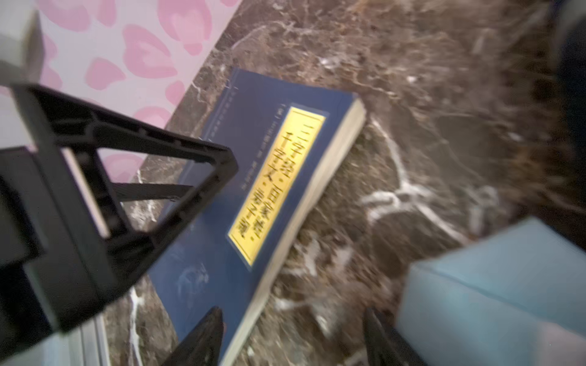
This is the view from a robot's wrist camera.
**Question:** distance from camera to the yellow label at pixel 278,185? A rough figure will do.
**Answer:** About 12 centimetres.

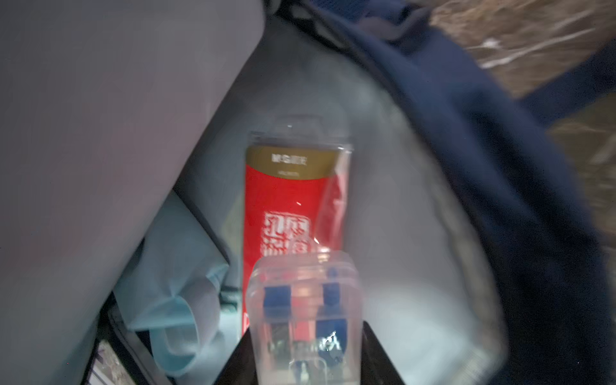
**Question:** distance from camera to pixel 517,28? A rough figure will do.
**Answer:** About 15 centimetres.

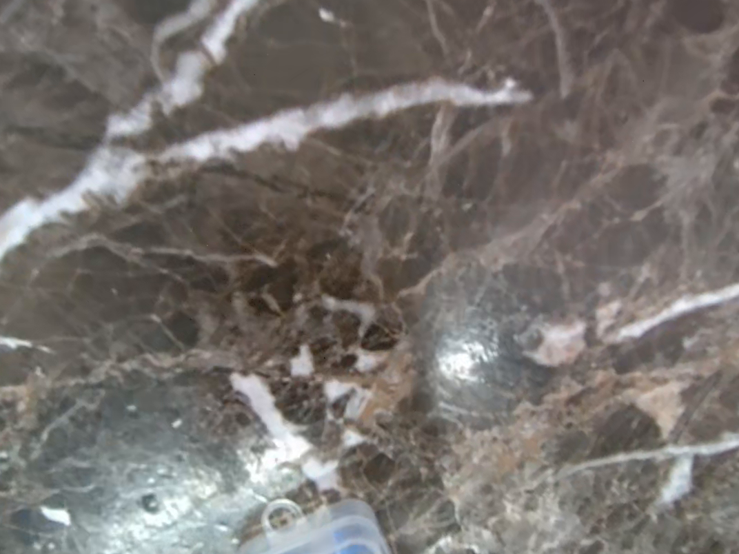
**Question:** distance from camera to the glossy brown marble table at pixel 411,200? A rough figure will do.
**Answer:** About 11 centimetres.

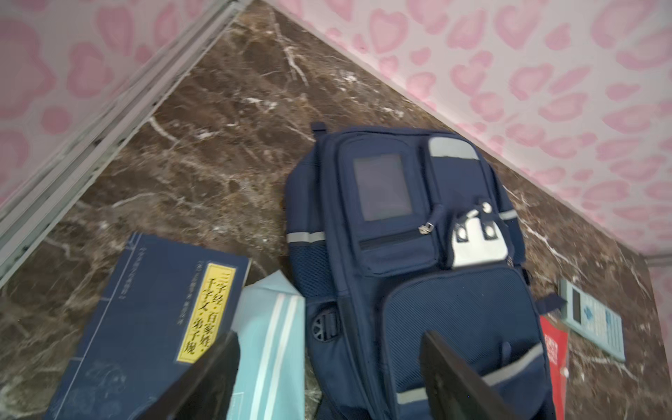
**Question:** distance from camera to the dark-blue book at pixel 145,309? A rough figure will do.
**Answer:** About 24 centimetres.

